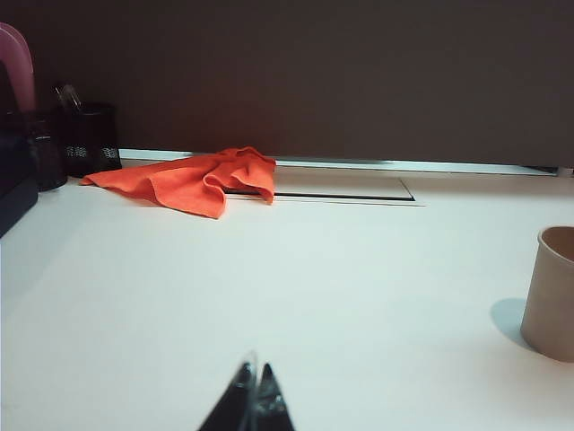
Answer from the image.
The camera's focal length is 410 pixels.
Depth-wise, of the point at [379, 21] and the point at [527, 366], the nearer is the point at [527, 366].
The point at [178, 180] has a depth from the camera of 576 mm.
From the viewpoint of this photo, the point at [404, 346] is 335 mm away.
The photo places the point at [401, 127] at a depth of 682 mm.
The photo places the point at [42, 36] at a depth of 604 mm.
